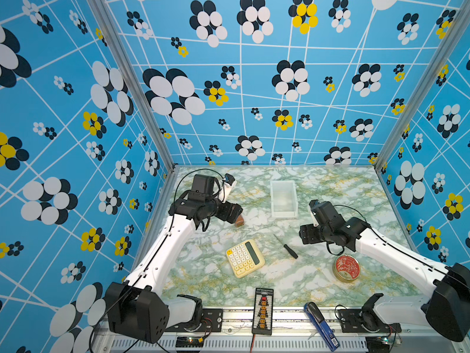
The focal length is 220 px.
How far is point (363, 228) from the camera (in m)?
0.57
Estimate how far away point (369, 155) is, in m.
1.21
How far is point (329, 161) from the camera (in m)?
1.24
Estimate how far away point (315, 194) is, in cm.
110.0
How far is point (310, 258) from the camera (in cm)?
89.3
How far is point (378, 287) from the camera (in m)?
0.82
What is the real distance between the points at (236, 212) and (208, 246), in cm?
31.2
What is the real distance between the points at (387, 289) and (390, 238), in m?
0.23
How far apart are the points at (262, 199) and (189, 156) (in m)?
0.49
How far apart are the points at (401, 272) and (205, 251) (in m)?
0.70
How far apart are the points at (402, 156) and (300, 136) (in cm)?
50.5
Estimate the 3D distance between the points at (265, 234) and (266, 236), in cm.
0.9
